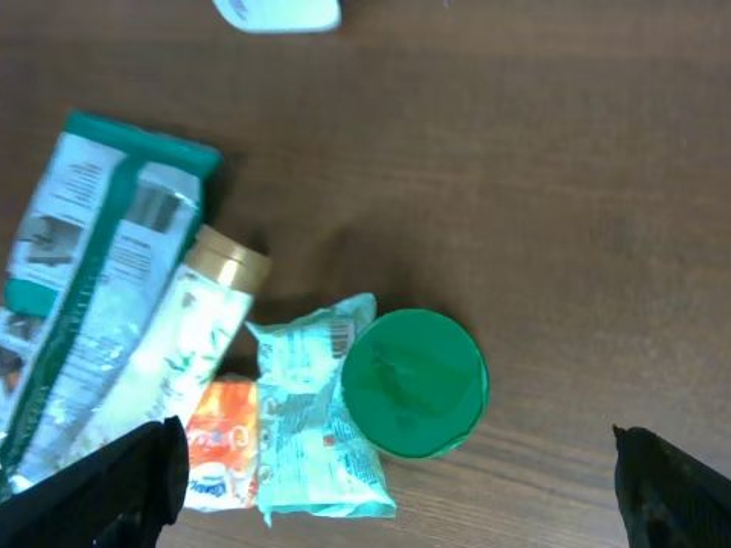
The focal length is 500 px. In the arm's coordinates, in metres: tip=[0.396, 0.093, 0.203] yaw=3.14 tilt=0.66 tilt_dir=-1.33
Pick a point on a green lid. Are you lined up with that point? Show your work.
Green lid: at (413, 378)
Where the gripper would land if it went straight down: (444, 412)
Gap right in the picture ≈ -0.014 m
Gap up in the picture ≈ 0.015 m
Picture right, in the arm's axes = (cos(yaw), sin(yaw)) = (cos(3.14), sin(3.14)) = (-1.000, 0.002)
Picture up, in the arm's axes = (-sin(yaw), cos(yaw)) = (-0.002, -1.000)
Move = gap right · picture right + gap up · picture up = -0.014 · (-1.000, 0.002) + 0.015 · (-0.002, -1.000) = (0.014, -0.015) m
New position = tip + move = (0.396, 0.093) + (0.014, -0.015) = (0.410, 0.078) m
Distance to move = √(0.014² + (-0.015)²) = 0.021 m
Lined up (within 0.02 m)? 0.021 ≥ 0.02, so no
